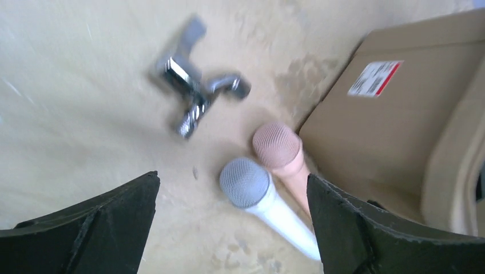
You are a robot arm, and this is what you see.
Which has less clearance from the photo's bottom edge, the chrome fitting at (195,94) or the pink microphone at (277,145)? the pink microphone
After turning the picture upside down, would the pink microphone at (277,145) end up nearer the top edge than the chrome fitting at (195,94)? yes
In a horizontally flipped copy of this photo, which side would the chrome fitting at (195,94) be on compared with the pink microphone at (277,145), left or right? right
